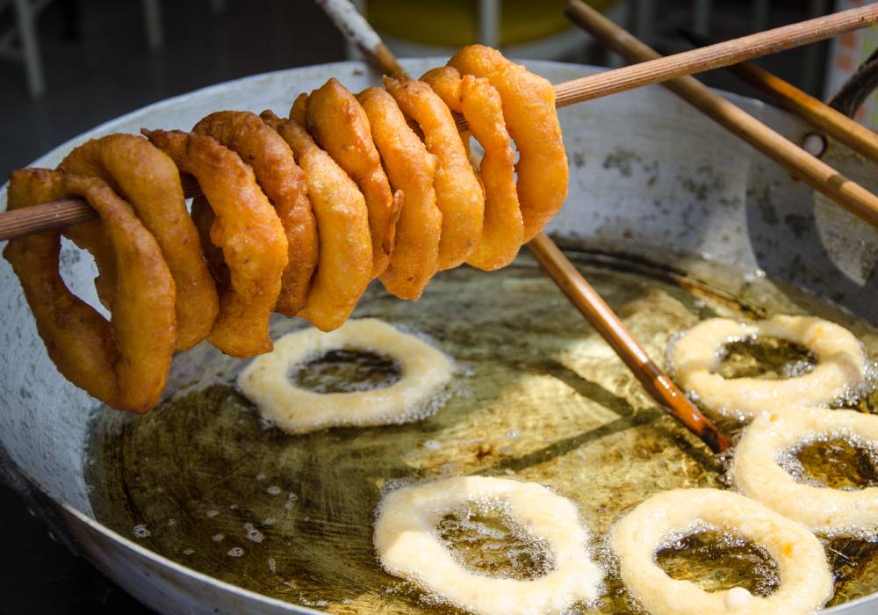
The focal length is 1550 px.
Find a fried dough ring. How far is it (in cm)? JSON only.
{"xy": [234, 239], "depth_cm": 62.5}
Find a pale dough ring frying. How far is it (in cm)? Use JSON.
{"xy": [345, 404], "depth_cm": 78.7}
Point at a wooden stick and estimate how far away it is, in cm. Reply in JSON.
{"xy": [623, 342], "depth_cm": 79.2}
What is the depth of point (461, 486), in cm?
73.6
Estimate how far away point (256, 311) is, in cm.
64.9
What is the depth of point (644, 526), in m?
0.709
